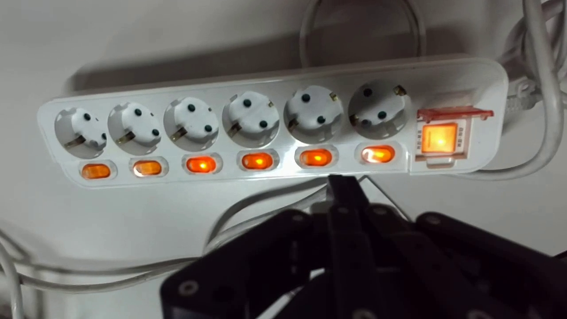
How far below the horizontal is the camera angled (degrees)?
About 67°

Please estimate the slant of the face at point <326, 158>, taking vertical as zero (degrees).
About 89°

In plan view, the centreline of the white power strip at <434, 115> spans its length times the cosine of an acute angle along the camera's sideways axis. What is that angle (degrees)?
About 6°

